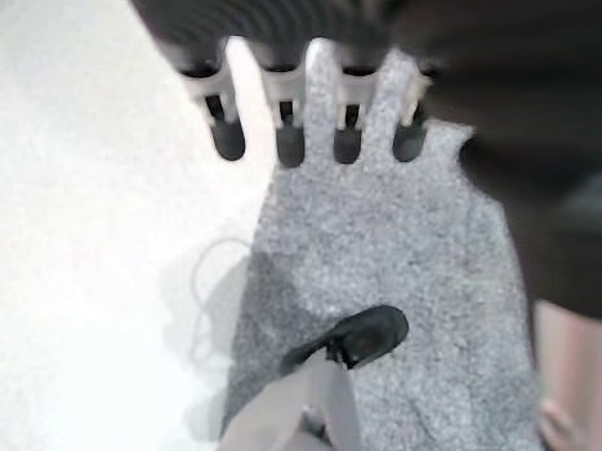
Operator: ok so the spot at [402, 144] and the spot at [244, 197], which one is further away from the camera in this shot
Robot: The spot at [244, 197], I'd say.
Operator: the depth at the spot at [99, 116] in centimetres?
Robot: 68.5 cm from the camera.
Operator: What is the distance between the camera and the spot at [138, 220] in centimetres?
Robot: About 64.5 cm.
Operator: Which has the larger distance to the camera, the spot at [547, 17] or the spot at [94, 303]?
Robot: My answer is the spot at [94, 303].
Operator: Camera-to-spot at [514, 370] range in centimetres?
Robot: 56.2 cm, roughly.
